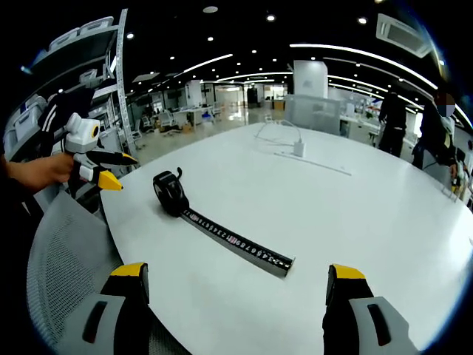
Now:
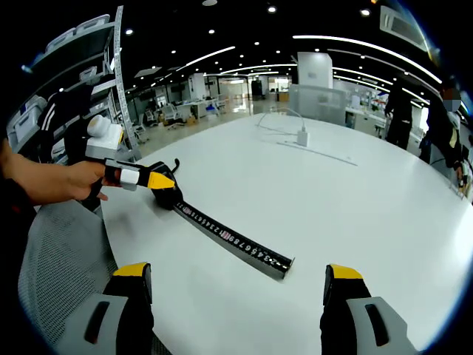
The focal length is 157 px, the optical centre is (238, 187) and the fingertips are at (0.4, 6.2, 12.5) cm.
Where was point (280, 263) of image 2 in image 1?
[282, 262]
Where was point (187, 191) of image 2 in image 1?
[192, 199]
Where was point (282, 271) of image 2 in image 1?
[285, 270]
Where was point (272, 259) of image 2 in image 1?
[275, 260]
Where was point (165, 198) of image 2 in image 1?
[172, 206]
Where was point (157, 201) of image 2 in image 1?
[164, 209]
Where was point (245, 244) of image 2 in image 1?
[251, 247]
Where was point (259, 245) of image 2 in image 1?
[263, 247]
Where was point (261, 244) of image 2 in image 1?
[265, 247]
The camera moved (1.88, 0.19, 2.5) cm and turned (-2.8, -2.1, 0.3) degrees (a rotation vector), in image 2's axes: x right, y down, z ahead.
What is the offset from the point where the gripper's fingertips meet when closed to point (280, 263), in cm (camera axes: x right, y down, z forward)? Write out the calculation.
Match in image 1: (282, 262)
Lens distortion: too large to triangulate
Depth by eye ≈ 18.0 cm
Right of the camera ≈ 5.3 cm
Down from the camera ≈ 9.6 cm
From the fingertips = (right, down, depth) − fingertips = (5.3, 9.6, 18.0) − (0.4, 6.2, 12.5) = (4.9, 3.4, 5.5) cm
Between the fingers? no
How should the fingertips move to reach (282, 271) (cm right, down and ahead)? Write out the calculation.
Match in image 1: (285, 270)
Lens distortion: too large to triangulate
Depth by eye ≈ 17.0 cm
Right of the camera ≈ 5.5 cm
Down from the camera ≈ 10.4 cm
From the fingertips = (right, down, depth) − fingertips = (5.5, 10.4, 17.0) − (0.4, 6.2, 12.5) = (5.1, 4.2, 4.5) cm
Between the fingers? no
